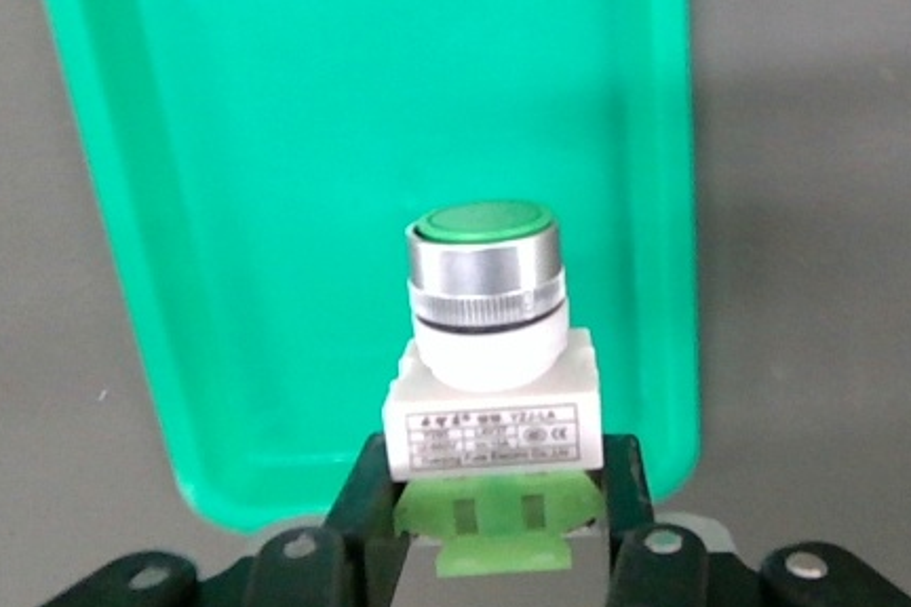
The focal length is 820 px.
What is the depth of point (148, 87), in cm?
37.0
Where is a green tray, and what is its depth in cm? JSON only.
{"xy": [332, 30], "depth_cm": 36.7}
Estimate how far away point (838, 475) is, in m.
0.45
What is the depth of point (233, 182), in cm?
39.0
